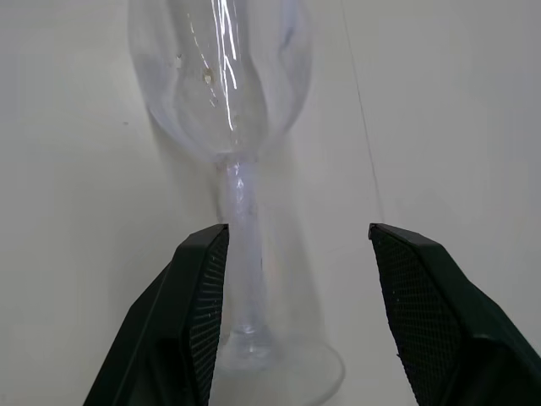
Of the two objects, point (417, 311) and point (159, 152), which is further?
point (159, 152)

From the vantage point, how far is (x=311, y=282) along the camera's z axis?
0.580 feet

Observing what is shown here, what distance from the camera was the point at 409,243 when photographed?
7.7 cm

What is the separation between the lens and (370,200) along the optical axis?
210 mm

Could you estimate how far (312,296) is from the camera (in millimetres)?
175

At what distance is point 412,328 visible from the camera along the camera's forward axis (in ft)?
0.24

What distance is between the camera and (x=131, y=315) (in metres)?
0.06

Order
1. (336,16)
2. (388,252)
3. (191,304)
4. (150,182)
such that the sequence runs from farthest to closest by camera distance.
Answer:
(336,16)
(150,182)
(388,252)
(191,304)

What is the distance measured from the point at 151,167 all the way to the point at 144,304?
0.294ft

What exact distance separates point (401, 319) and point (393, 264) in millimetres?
13

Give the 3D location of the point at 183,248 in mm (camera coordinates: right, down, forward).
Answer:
(-18, 10, 75)

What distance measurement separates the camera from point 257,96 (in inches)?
6.15

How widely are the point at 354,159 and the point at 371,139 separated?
2.2cm

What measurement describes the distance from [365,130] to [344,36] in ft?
0.20

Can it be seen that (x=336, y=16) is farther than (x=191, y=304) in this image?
Yes

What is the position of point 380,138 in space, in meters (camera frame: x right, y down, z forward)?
(0.077, -0.043, 0.223)

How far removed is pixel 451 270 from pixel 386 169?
0.531ft

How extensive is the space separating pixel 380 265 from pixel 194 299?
0.05 m

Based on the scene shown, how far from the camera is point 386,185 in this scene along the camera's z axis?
220mm

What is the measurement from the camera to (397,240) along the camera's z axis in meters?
0.08

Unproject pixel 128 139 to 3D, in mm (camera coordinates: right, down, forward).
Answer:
(-58, -26, 141)

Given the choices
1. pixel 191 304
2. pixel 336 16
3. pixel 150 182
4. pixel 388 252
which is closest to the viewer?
pixel 191 304
